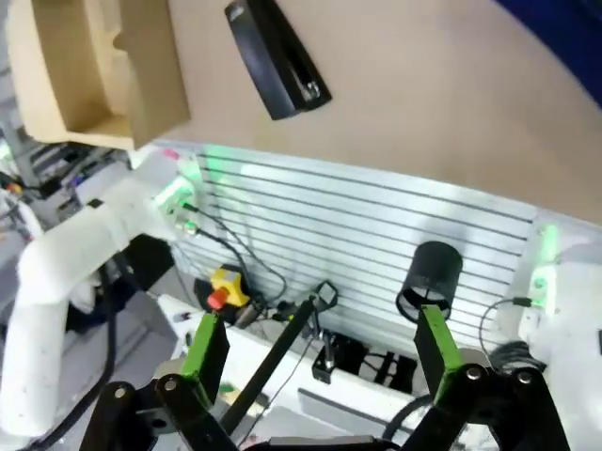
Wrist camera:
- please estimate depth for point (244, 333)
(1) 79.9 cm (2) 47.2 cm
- (1)
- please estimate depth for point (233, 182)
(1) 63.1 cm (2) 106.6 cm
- (1)
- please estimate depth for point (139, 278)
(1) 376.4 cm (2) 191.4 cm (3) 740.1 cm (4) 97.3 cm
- (2)
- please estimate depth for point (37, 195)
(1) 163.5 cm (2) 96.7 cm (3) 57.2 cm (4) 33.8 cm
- (1)
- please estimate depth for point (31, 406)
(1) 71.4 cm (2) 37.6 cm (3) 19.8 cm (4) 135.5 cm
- (2)
